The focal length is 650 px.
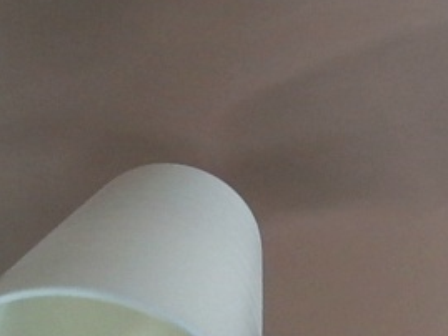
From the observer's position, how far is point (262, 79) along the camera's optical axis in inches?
9.37

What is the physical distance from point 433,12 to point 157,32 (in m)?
0.099

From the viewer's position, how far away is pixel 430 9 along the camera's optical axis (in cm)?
22.1

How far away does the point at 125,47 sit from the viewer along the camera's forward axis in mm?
235

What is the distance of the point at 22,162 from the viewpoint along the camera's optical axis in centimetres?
26.0

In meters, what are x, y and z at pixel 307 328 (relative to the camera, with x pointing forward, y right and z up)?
(0.293, 0.038, -0.073)

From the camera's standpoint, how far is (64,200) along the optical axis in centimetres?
26.7

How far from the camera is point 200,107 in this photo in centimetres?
24.4

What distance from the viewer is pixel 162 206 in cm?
17.1

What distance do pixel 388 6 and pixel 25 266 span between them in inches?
5.86

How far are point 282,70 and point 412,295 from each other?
12.0 cm

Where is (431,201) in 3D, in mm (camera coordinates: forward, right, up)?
(259, 86, -14)

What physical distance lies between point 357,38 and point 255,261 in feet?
0.302

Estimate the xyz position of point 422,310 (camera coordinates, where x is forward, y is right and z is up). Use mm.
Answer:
(285, 90, -64)

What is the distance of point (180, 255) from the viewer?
15.0cm

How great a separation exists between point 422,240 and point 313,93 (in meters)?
0.082

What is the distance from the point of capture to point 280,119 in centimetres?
24.5
